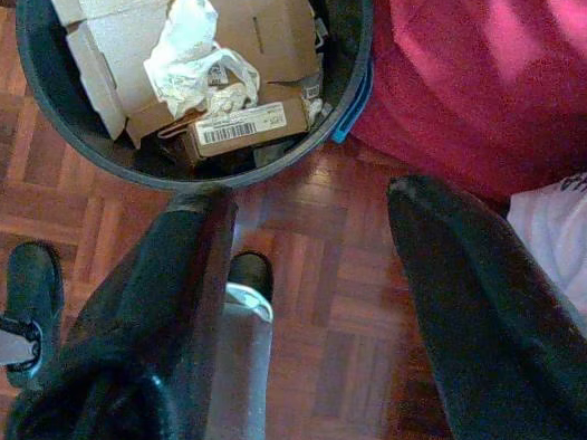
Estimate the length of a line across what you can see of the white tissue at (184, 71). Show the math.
True size ~ 8.7 cm
Opposite edges: (155, 92), (219, 48)
Apparent size = sqrt((219 - 155)**2 + (92 - 48)**2) = 78 px
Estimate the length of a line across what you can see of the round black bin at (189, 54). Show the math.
True size ~ 29.1 cm
Opposite edges: (21, 54), (368, 54)
Apparent size = 368 - 21 = 347 px
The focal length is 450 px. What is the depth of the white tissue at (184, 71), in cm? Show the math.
Distance = focal length * true size / apparent size = 450 * 8.7 / 78 = 50.2 cm
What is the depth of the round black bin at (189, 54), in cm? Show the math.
Distance = focal length * true size / apparent size = 450 * 29.1 / 347 = 37.7 cm
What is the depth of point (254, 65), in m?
0.50
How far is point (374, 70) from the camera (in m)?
0.46
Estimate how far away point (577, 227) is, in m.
0.36
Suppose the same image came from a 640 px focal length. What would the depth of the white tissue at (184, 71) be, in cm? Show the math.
Distance = focal length * true size / apparent size = 640 * 8.7 / 78 = 71.4 cm
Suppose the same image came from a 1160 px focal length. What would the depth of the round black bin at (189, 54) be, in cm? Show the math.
Distance = focal length * true size / apparent size = 1160 * 29.1 / 347 = 97.3 cm
